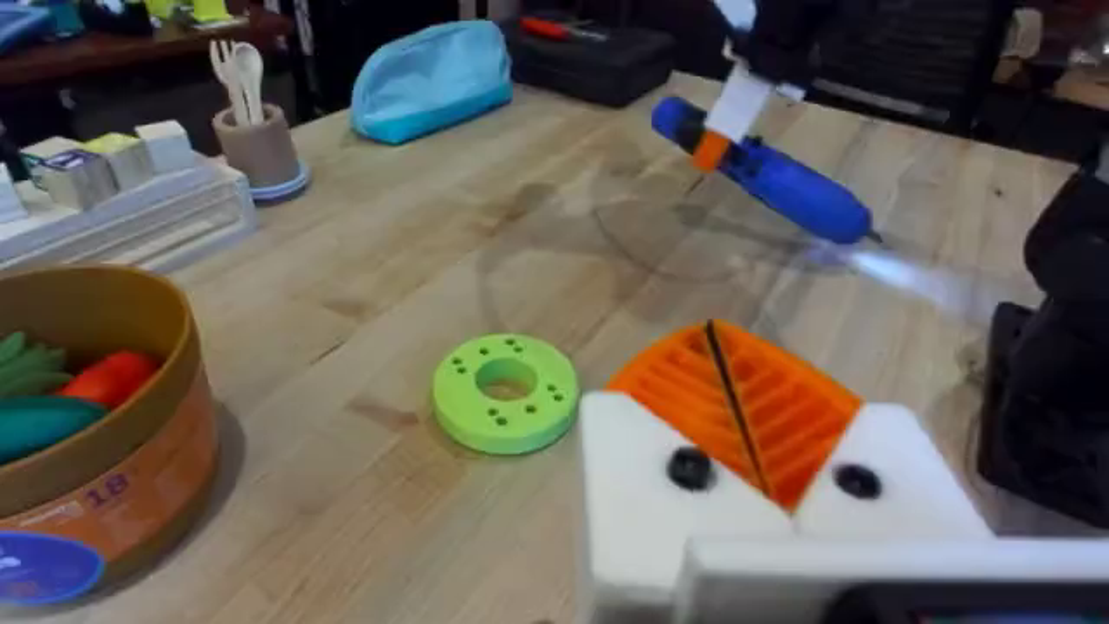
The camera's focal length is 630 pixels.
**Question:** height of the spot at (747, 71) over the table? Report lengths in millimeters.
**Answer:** Around 146mm.

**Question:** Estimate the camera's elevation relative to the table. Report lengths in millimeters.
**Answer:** Around 285mm.

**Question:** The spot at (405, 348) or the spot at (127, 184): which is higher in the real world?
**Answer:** The spot at (127, 184).

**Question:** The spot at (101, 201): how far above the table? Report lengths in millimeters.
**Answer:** Around 52mm.

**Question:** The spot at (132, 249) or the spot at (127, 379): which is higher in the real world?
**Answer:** The spot at (127, 379).

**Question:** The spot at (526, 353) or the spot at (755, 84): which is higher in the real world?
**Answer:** The spot at (755, 84).

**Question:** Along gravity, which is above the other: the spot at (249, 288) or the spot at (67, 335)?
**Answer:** The spot at (67, 335).

